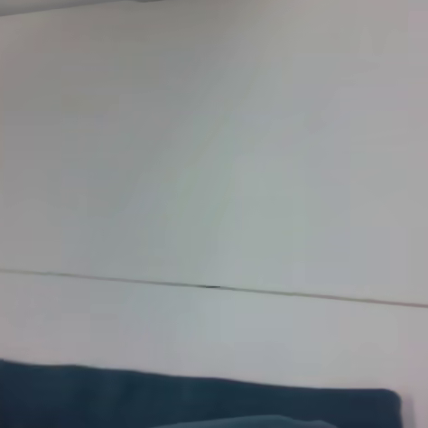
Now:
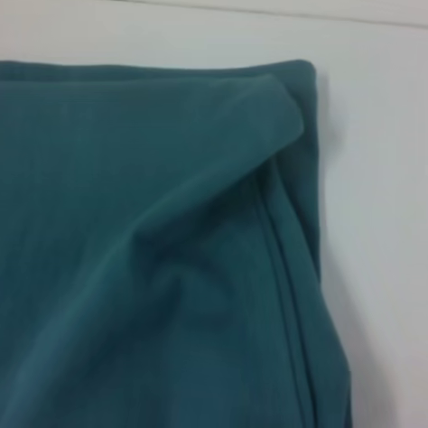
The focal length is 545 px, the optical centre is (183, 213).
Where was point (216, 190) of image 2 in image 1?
out of view
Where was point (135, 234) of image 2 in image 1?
out of view
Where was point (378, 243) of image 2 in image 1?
out of view
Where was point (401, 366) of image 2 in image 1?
out of view
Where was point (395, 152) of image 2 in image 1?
out of view
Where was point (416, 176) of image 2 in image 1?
out of view
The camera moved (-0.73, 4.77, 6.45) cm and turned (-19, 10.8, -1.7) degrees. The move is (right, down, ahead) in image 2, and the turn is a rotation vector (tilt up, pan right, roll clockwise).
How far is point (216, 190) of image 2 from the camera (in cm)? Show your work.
Same point in image 1: out of view, so can't triangulate
Estimated depth ≈ 24.3 cm
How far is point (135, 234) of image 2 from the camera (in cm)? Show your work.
Same point in image 1: out of view, so can't triangulate
Estimated depth ≈ 23.4 cm
